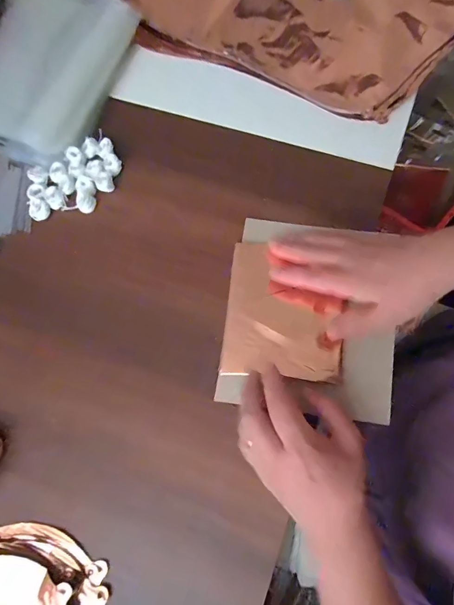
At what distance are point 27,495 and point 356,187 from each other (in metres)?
0.45

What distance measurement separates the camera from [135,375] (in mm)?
367

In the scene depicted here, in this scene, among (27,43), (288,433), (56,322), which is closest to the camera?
(288,433)

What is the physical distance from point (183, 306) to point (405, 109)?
0.38 m

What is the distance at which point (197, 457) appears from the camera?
330mm

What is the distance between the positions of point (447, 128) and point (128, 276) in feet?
2.30

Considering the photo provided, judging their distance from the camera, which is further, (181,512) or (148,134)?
(148,134)

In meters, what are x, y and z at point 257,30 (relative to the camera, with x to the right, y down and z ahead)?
(0.047, -0.353, 0.466)

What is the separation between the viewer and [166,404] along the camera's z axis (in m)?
0.35

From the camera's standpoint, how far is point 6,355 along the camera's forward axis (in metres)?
0.39

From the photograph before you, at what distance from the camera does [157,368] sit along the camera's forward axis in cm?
36.5

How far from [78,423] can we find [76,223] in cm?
21.3

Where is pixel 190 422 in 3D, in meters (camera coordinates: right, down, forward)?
(-0.032, 0.120, 0.343)

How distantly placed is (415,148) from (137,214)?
60.6cm

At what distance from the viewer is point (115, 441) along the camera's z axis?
345 millimetres

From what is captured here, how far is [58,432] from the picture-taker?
1.173 feet

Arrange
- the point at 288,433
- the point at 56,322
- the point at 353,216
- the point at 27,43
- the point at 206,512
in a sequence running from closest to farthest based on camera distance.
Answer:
the point at 288,433, the point at 206,512, the point at 353,216, the point at 56,322, the point at 27,43

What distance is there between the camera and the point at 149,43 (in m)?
0.46

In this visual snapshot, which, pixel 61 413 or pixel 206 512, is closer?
pixel 206 512

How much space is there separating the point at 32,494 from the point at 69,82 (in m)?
0.47

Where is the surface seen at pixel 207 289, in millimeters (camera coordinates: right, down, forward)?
(-15, -12, 372)

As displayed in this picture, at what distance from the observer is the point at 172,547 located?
30.0 centimetres
